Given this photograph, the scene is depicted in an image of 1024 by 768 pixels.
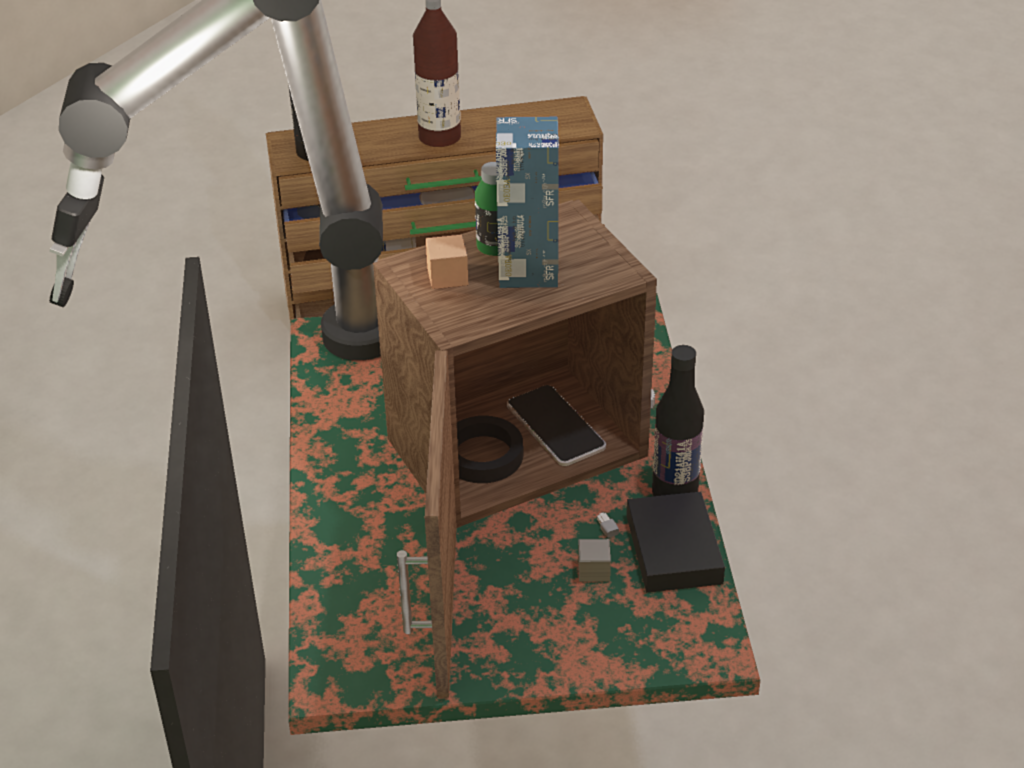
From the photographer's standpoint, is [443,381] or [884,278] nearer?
[443,381]

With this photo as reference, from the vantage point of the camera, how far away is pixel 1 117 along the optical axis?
4400 millimetres

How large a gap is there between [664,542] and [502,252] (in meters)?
0.409

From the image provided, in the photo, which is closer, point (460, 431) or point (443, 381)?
point (443, 381)

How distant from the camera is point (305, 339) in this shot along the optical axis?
246.6 cm

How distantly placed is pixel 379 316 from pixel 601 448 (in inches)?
13.53

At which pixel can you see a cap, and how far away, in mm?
(63, 293), 2358 mm

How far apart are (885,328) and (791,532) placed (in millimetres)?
673

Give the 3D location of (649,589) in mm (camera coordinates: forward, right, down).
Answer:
(2075, 167, 249)

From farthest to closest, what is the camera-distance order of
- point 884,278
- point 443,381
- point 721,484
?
point 884,278 → point 721,484 → point 443,381

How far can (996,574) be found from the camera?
3124mm

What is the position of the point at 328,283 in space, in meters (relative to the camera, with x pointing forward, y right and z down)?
(3.523, -0.378, -0.207)

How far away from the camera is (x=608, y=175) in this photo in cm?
415.1

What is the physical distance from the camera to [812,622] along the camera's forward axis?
3.042 m

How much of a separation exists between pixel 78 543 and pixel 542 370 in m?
1.255

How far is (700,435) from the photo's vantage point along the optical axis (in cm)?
213.1

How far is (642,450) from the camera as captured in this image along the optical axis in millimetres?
2253

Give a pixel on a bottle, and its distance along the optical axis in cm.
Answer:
(678, 429), 210.6 cm

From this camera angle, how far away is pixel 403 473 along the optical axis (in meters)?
2.247
